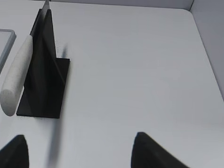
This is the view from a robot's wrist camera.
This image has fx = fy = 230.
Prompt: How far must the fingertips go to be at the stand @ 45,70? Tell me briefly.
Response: roughly 301 millimetres

